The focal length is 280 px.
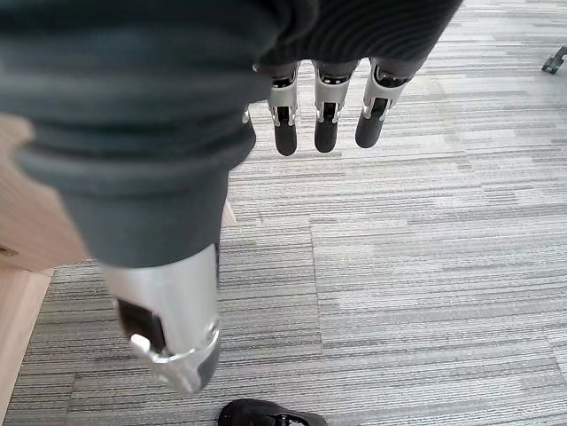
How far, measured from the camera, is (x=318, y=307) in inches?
20.15

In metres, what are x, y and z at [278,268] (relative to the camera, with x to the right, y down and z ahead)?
(0.017, 0.082, 0.547)

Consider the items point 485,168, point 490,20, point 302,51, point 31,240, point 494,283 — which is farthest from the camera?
point 490,20

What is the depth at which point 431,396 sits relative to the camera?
1.485 ft

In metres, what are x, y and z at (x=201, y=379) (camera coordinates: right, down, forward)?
(-0.019, 0.043, 0.078)

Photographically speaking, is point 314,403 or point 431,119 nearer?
point 314,403

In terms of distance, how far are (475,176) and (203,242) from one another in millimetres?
755

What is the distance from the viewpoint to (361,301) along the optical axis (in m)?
0.516

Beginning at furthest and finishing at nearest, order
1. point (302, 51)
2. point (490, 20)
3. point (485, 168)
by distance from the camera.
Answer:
point (490, 20) > point (485, 168) > point (302, 51)

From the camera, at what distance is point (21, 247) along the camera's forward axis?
1.478 ft

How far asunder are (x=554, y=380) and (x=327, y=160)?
57.4 centimetres

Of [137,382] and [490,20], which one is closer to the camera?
[137,382]

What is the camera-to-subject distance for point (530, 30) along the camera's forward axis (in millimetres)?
872

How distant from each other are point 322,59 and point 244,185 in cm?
56.2

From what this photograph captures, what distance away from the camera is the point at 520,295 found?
1.680 ft

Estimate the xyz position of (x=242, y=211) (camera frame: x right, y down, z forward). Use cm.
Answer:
(-6.1, -3.3, 60.9)

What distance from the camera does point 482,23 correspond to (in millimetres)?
889

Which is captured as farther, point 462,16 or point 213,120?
point 462,16

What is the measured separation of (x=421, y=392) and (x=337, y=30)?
1.794ft

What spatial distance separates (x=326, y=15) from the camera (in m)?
0.069

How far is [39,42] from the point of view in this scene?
3.9 cm

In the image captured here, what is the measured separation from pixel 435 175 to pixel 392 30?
2.181 feet

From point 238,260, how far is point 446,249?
412 millimetres
